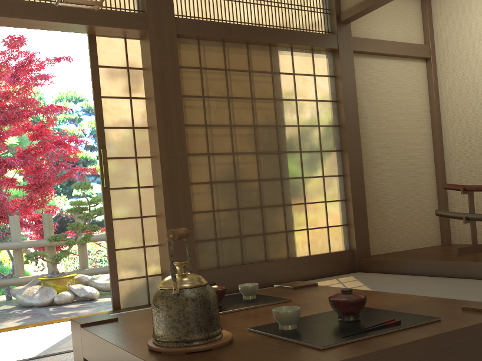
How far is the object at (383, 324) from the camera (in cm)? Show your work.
Opposite edges: (341, 336), (400, 321)
Physical size ≈ 14.8 cm
Size in the image = sqrt((400 - 341)^2 + (336 - 321)^2) = 61 px
Focal length ≈ 520 px
Depth = focal length * physical size / size in the image = 520 * 14.8 / 61 = 126.2 cm
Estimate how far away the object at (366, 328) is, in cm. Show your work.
Opposite edges: (342, 337), (395, 319)
Physical size ≈ 13.8 cm
Size in the image = sqrt((395 - 342)^2 + (337 - 319)^2) = 56 px
Depth = focal length * physical size / size in the image = 520 * 13.8 / 56 = 128.1 cm
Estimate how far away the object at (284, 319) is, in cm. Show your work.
Opposite edges: (272, 313), (300, 313)
Physical size ≈ 7.4 cm
Size in the image = 300 - 272 = 28 px
Depth = focal length * physical size / size in the image = 520 * 7.4 / 28 = 137.4 cm
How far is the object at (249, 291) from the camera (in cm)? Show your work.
Opposite edges: (238, 288), (258, 288)
Physical size ≈ 7.2 cm
Size in the image = 258 - 238 = 20 px
Depth = focal length * physical size / size in the image = 520 * 7.2 / 20 = 187.2 cm
